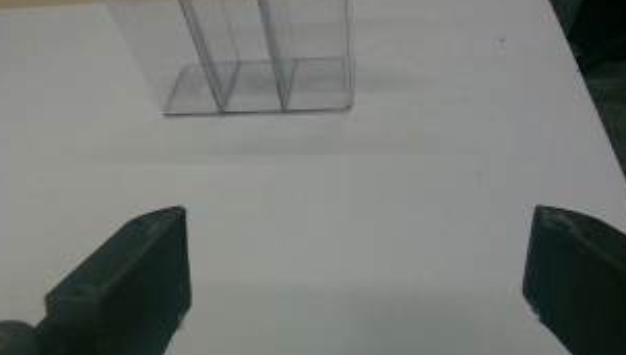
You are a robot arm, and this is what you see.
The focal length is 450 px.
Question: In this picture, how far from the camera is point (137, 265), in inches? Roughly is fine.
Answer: 3

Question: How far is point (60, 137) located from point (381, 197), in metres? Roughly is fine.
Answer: 0.22

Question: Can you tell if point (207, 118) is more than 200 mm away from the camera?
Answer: yes

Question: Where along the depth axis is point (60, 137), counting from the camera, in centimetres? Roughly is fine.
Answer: 30

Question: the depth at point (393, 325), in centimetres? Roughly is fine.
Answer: 19

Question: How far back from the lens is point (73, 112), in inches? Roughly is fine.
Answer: 13

